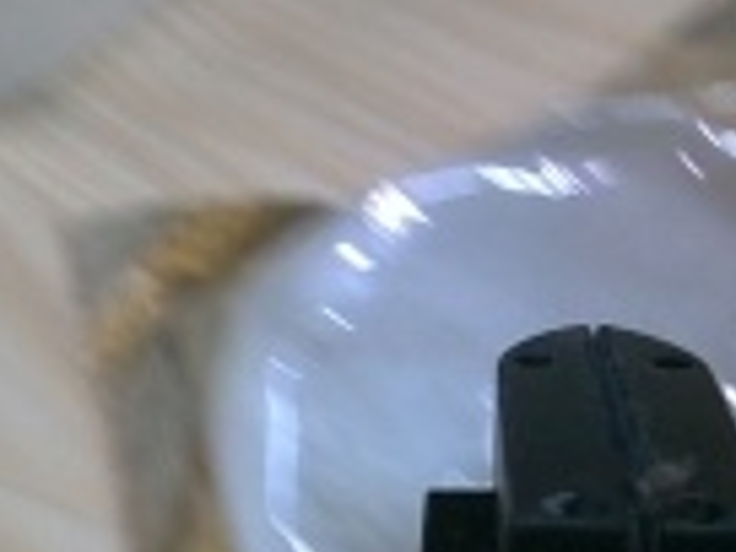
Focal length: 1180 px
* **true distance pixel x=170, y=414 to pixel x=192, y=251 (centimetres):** 3
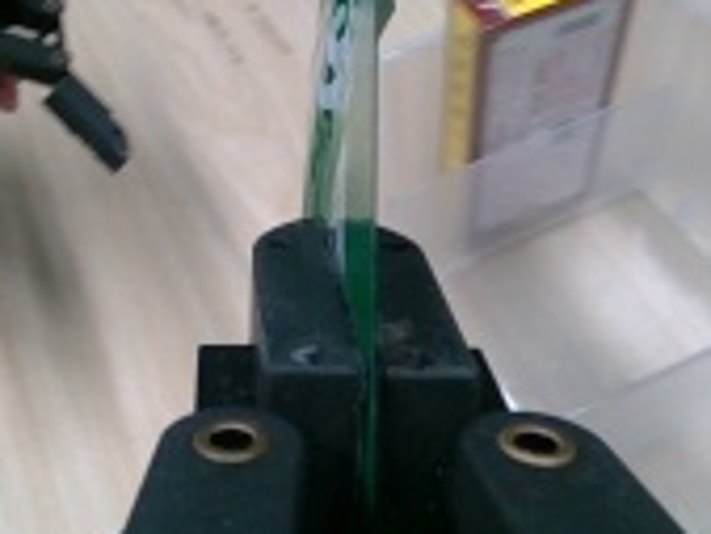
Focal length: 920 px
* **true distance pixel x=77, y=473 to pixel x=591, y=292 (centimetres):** 22
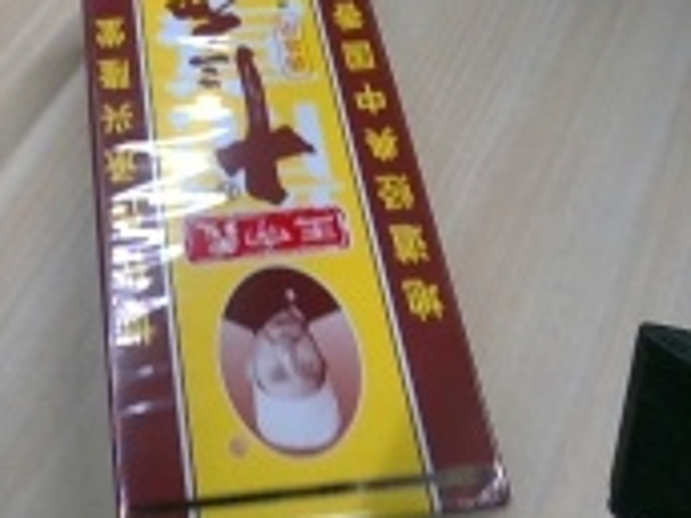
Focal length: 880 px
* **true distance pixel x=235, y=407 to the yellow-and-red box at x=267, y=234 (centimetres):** 3
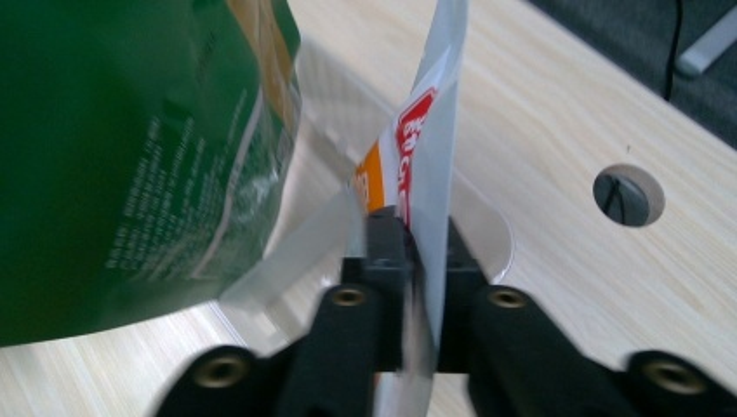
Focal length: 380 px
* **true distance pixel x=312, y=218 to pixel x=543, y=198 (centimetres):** 17
